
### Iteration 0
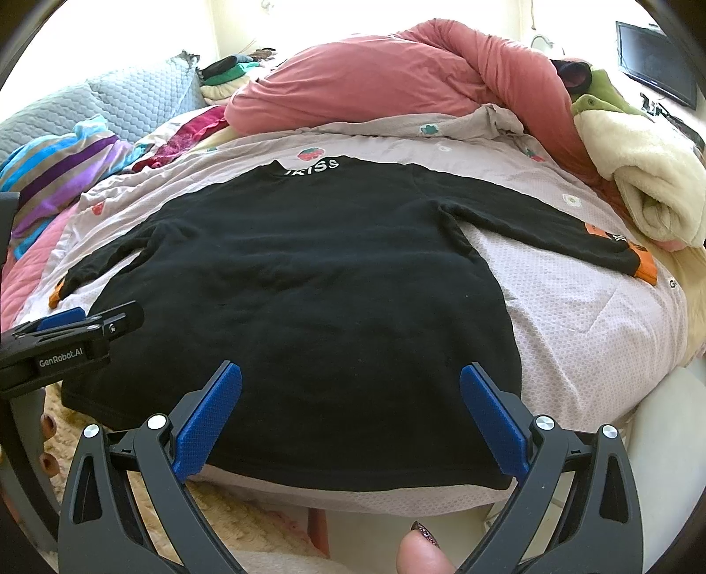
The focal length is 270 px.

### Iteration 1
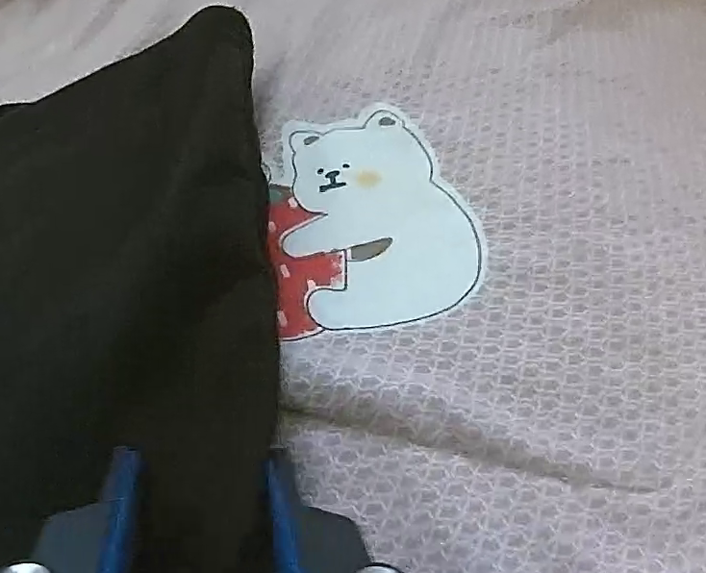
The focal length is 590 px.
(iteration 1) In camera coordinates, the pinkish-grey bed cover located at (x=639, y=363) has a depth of 131 mm.
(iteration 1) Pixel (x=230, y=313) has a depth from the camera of 138 mm.
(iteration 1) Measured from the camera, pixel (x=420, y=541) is 113 mm away.
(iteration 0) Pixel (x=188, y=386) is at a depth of 163 mm.
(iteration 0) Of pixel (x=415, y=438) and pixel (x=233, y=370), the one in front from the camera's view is pixel (x=233, y=370).
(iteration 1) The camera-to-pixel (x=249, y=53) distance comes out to 197 mm.
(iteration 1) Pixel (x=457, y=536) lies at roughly 112 mm from the camera.
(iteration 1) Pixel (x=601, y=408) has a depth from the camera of 125 mm.
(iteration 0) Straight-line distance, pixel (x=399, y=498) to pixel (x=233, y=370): 151 mm.
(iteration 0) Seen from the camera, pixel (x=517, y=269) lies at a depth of 224 mm.
